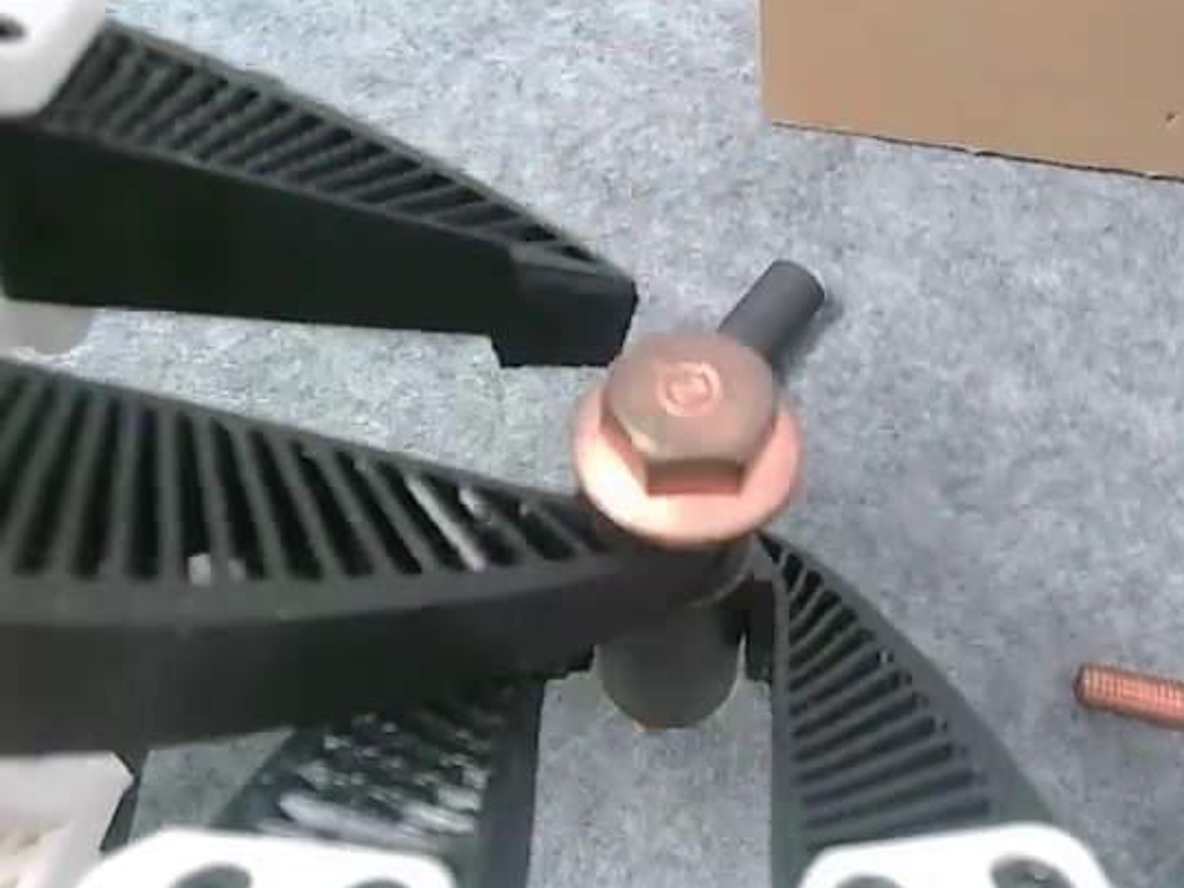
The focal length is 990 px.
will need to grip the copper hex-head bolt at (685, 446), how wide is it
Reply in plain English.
Width-wise, the copper hex-head bolt at (685, 446) comes in at 1.9cm.
